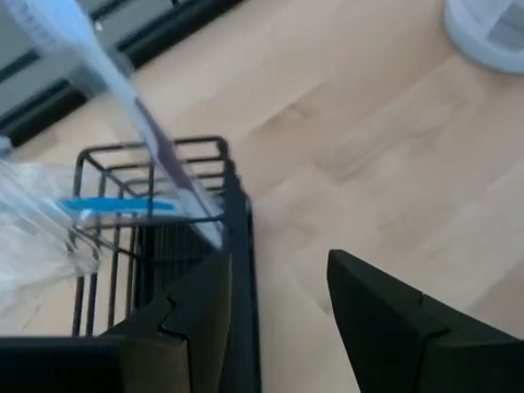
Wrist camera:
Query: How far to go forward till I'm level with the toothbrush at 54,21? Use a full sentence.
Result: Ignoring sideways offset, the toothbrush at 54,21 is ahead of the fingertips along the gripper's axis by 1.7 cm.
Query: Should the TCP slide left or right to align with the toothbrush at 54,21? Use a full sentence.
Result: In this image, the toothbrush at 54,21 sits on the gripper's left.
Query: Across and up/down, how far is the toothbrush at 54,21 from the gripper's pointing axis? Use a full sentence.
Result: The in-plane displacement from the gripper axis to the toothbrush at 54,21 amounts to 6.6 cm to the left and 6.9 cm up.
